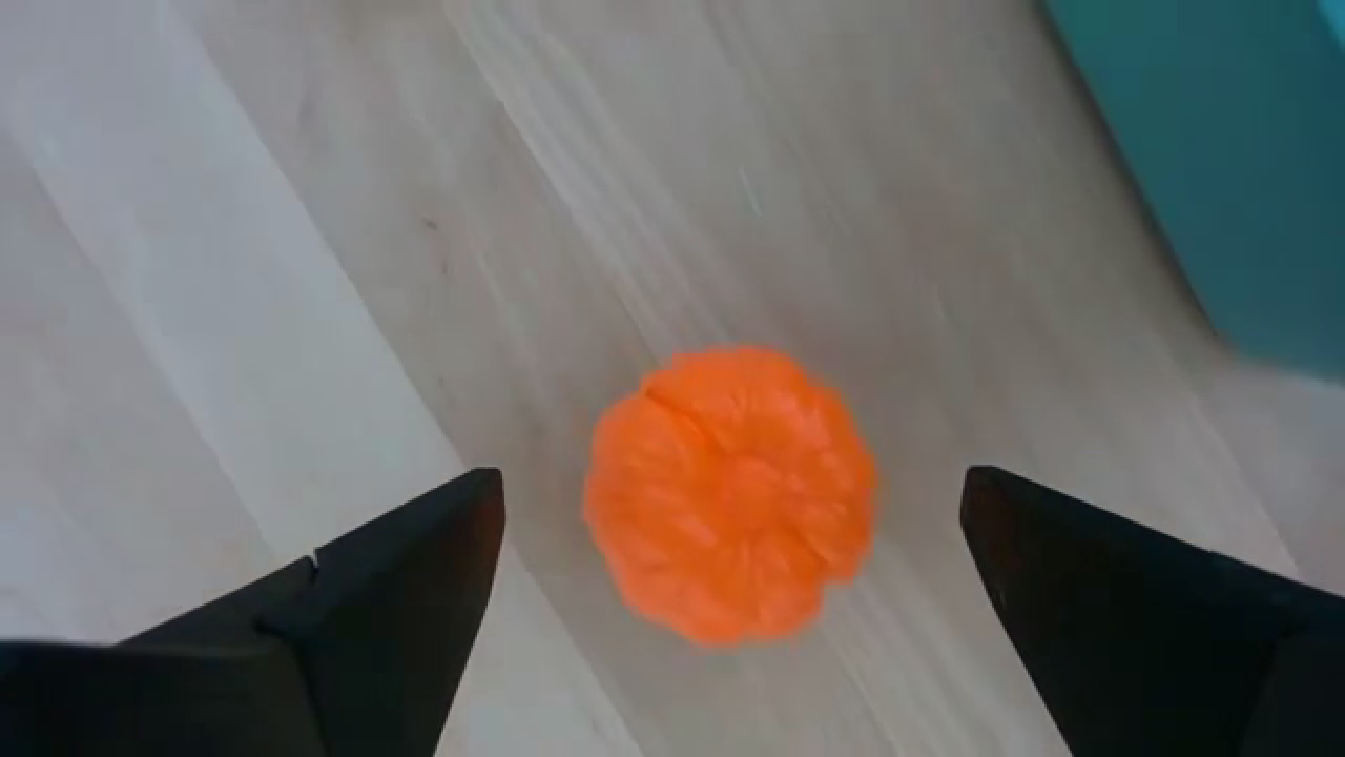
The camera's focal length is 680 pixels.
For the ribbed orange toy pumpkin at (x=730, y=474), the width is 5 centimetres.
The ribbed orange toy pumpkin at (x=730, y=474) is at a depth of 11 centimetres.
